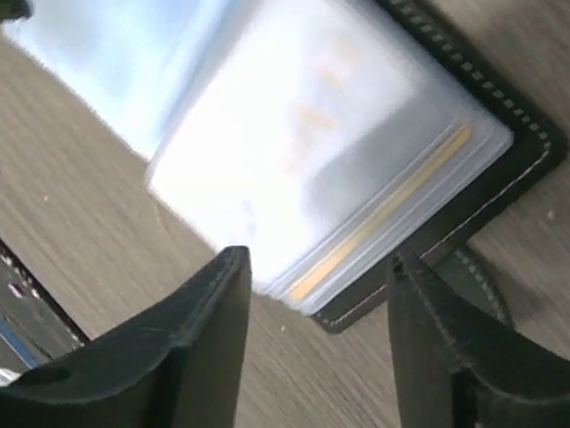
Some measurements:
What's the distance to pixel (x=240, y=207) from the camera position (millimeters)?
181 millimeters.

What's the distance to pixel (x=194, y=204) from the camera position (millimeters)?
192 millimeters.

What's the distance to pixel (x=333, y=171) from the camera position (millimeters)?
155 millimeters.

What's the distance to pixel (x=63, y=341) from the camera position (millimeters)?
325 millimeters.

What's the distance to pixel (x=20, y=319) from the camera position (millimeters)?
339 millimeters.

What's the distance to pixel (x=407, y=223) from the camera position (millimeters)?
154 millimeters.

